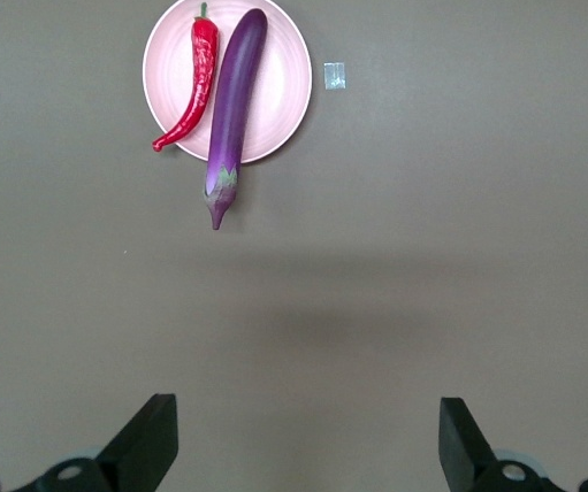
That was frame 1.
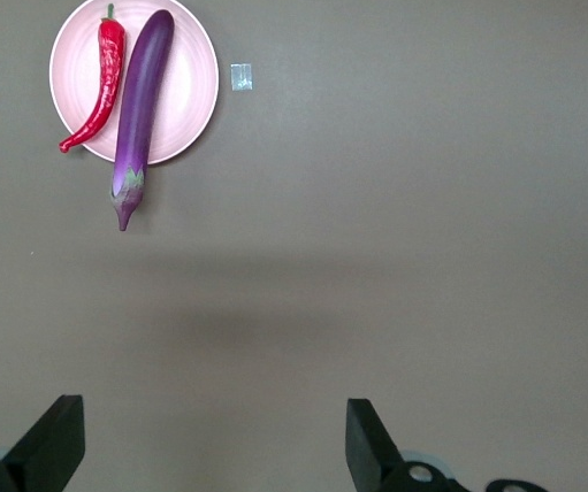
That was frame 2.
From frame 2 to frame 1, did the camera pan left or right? Left.
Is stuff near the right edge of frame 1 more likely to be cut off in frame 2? No.
